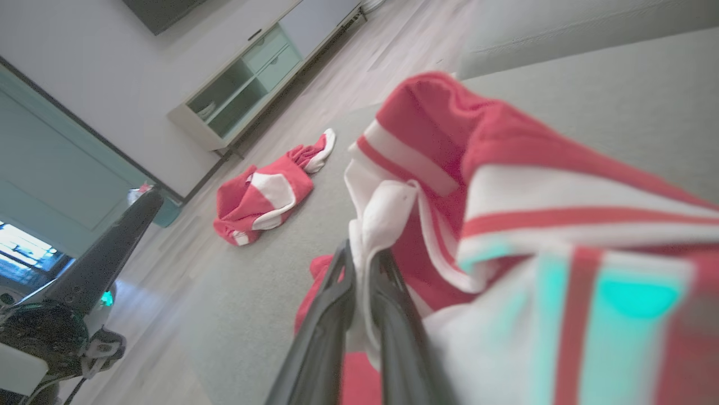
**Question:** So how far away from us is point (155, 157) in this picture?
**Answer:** 2.0 metres

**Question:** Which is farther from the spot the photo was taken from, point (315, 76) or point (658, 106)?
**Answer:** Point (315, 76)

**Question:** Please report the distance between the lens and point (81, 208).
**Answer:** 1.9 metres

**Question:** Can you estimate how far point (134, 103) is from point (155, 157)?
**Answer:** 0.4 metres

